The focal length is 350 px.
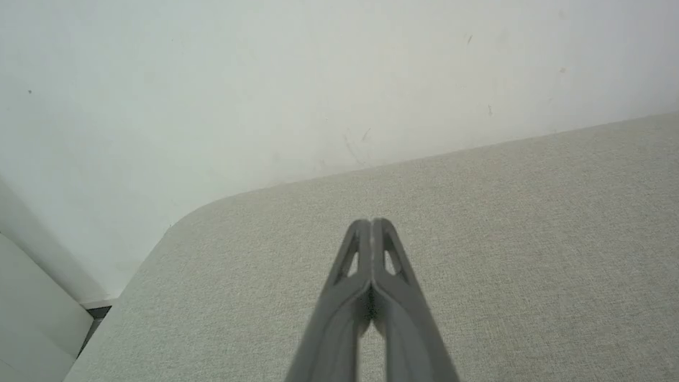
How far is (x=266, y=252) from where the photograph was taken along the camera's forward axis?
417 millimetres

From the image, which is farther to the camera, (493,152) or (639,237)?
(493,152)

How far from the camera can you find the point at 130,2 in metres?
0.555

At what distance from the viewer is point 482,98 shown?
1.933 feet

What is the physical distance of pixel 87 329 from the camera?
0.981m

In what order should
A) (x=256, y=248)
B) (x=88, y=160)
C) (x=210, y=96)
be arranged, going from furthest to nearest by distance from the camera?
1. (x=88, y=160)
2. (x=210, y=96)
3. (x=256, y=248)

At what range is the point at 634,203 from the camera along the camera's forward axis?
0.295m

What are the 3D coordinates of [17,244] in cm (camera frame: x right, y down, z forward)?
(-77.1, 12.7, 91.1)

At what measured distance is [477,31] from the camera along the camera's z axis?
0.525 m

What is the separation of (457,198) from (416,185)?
6.2 cm

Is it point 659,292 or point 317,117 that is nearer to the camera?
point 659,292

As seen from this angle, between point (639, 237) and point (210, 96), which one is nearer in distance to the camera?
point (639, 237)

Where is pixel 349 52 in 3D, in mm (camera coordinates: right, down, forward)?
(15, -224, 567)

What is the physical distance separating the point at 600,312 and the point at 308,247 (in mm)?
277

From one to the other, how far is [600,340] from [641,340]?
0.025m

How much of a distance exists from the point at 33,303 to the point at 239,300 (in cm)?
79.9

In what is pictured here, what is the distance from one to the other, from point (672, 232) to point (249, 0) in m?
0.593

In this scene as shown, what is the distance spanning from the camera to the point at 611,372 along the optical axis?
0.204 metres

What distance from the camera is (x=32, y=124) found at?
69.9 cm

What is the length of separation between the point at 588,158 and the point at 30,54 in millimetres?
860

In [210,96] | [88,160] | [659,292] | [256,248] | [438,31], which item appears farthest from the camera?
[88,160]

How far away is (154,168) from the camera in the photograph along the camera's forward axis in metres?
0.741

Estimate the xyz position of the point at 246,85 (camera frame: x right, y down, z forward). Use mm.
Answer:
(-159, -179, 619)
